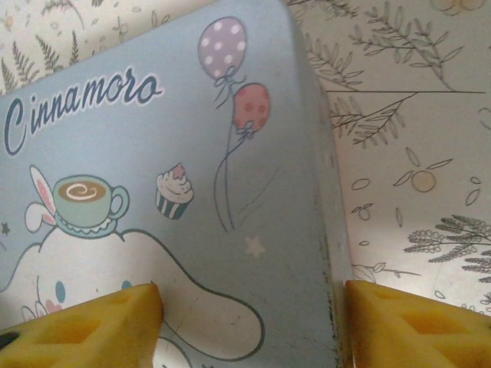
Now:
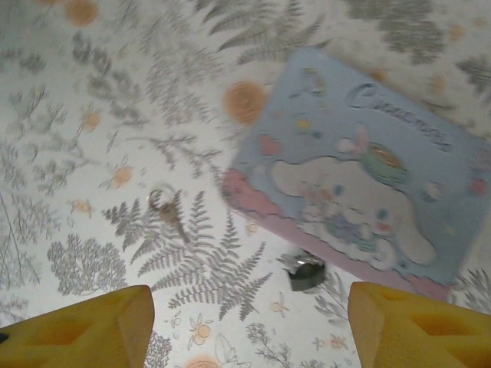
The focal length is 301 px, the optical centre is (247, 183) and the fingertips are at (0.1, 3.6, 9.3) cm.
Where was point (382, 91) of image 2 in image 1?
[30, 94]
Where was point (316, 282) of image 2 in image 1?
out of view
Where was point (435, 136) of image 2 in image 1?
[125, 86]
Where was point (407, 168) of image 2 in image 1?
[115, 182]
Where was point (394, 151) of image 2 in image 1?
[84, 171]
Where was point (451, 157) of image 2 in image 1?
[169, 95]
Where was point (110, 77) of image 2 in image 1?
out of view
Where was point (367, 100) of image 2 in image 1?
[20, 128]
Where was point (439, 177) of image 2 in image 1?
[170, 154]
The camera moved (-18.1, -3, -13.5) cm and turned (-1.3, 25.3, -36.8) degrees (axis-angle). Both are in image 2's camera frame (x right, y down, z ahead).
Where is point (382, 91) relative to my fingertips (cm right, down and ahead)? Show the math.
In image 1: (30, 94)
Lens distortion: small
Without the rotation = (30, 94) rotated by (1.3, -25.3, 36.8) degrees = (-92, -191)
Parallax in x = -92 - 382 = -474 px
Pixels from centre = -92 - 247 = -339 px
Depth = (focal length * move right - pixels from centre * move ahead) / parallax = (301 * (-18.1) - (-339) * (-13.5)) / (-474) = (-5448.1 - 4576.5) / (-474) = -10024.6 / (-474) = 21.1 cm
Right of the camera = (x - centre x) * depth / focal length = (382 - 247) * 21.1 / 301 = 9.5 cm
Down from the camera = (y - centre y) * depth / focal length = (91 - 183) * 21.1 / 301 = -6.4 cm
From the fingertips = (right, down, depth) - fingertips = (9.5, -6.4, 21.1) - (0.1, 3.6, 9.3) = (9.4, -10.0, 11.8) cm
If I closed now, would that point be between the fingertips? no
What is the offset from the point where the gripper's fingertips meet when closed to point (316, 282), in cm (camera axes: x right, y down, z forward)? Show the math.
In image 1: out of view, so can't triangulate
Estimated depth: about 26.3 cm
Right of the camera = (x - centre x) * depth / focal length = (316 - 247) * 26.3 / 301 = 6.0 cm
Down from the camera = (y - centre y) * depth / focal length = (282 - 183) * 26.3 / 301 = 8.7 cm
From the fingertips = (right, down, depth) - fingertips = (6.0, 8.7, 26.3) - (0.1, 3.6, 9.3) = (5.9, 5.1, 17.0) cm
If I closed now, would that point be between the fingertips? no
